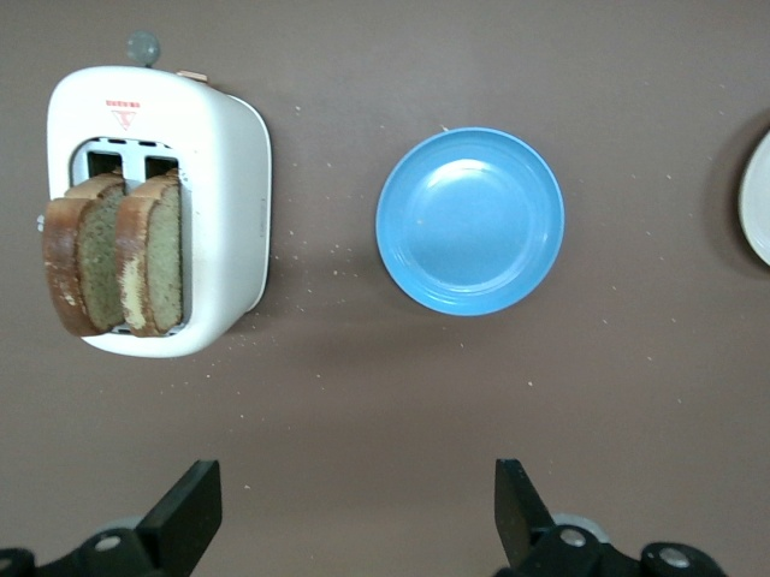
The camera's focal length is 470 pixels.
Query: Is the toaster at [227, 203] inside 50 centimeters of the manipulator's finger tips? Reply YES or NO.
Result: YES.
Query: tool tip to the blue plate at [471, 221], in tool frame
Result: Right by 10 centimeters, up by 11 centimeters and forward by 36 centimeters.
